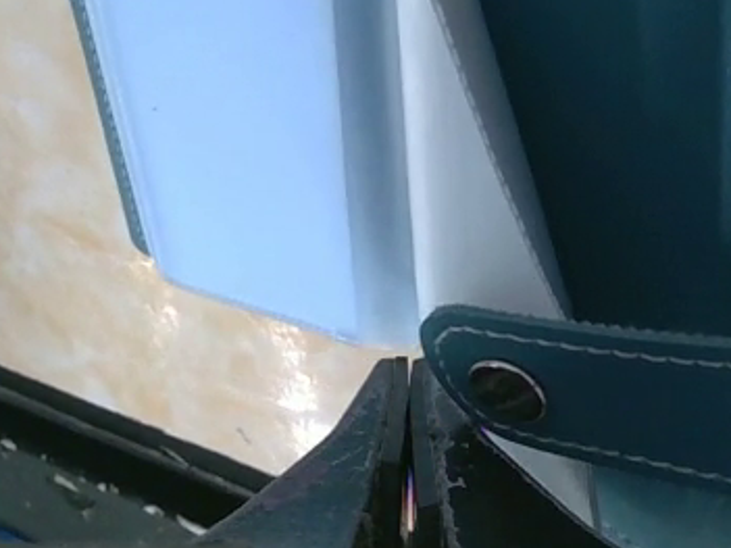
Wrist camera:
Prompt: Is it the case that the point at [263, 330] is closer to the camera than the point at [375, 307]? Return a boolean.
Response: false

Prompt: Tell me the distance from the camera to the point at [346, 361]. Use inches. Tell me briefly.
Response: Looks like 8.0in.

Prompt: What's the distance from my viewpoint to the point at [619, 271], in inches? Answer in a sentence.
Response: I'd estimate 4.4in.

Prompt: I'd like to know the distance between the point at [638, 376] and the point at [263, 330]. Use inches. Tell me briefly.
Response: Roughly 5.2in in a straight line.

Prompt: For this image, determine the depth of the point at [238, 161]. Use inches. Tell me briefly.
Response: Roughly 6.6in.

Prompt: Are the camera and the point at [357, 330] less than 3in apart? Return a boolean.
Response: false

Prompt: Tell me how far into the scene the point at [638, 376] sits, measured from the camera. Use inches. Tell me briefly.
Response: Maybe 3.7in.

Prompt: Say how far the point at [357, 330] is from the point at [619, 271]. Use inches. Answer in a sentence.
Response: That's roughly 2.7in.

